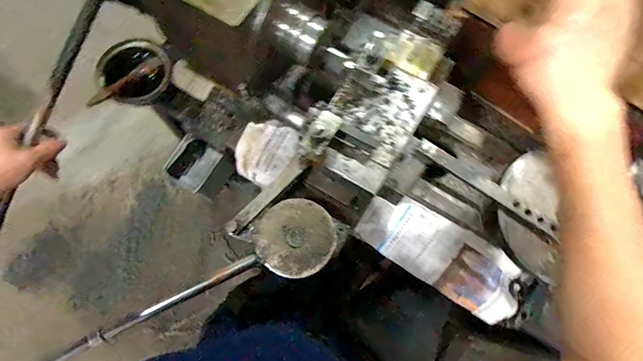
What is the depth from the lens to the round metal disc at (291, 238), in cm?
47.6
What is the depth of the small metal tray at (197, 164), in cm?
73.6
